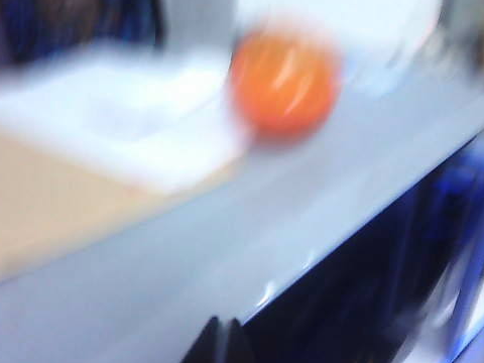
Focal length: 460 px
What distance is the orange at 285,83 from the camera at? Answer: approximately 27.4 centimeters
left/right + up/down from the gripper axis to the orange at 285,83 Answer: right by 1.8 centimeters, down by 2.2 centimeters
